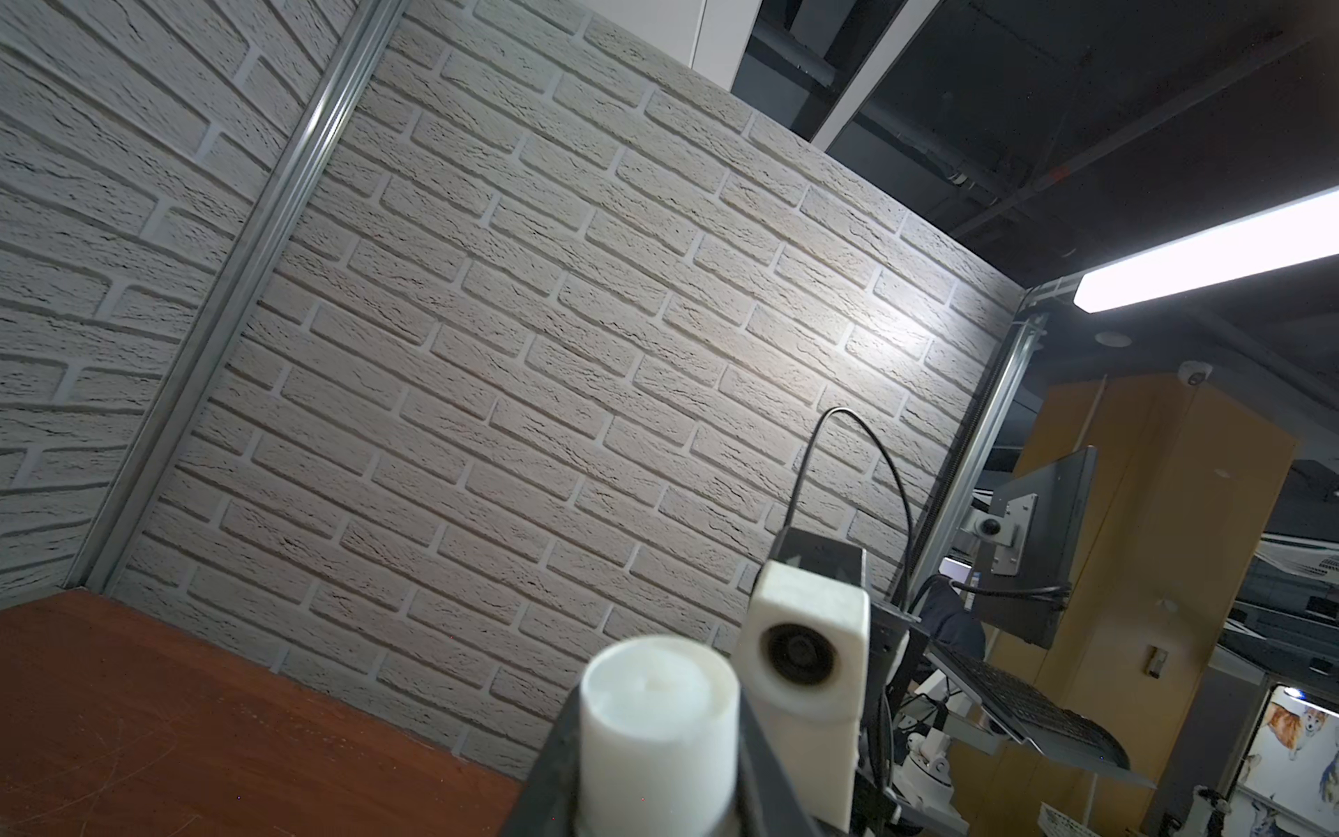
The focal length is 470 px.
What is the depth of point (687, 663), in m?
0.076
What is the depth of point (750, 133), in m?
0.683
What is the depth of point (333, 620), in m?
0.646
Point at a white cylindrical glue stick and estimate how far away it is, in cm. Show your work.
Position in the image: (657, 684)
Opposite edges: (580, 735), (737, 738)
Size in the image = √((737 - 580)² + (738 - 735)²) = 157 px
True size ≈ 2.3 cm
Distance = focal length × true size / size in the image = 470 × 2.3 / 157 = 6.9 cm
